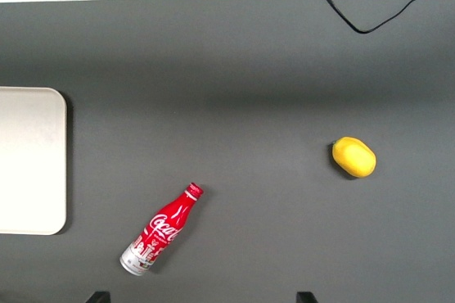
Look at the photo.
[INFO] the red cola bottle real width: 2.1 in.
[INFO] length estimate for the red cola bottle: 7.6 in.
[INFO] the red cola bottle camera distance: 21.2 in.
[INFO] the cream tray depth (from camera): 22.9 in.
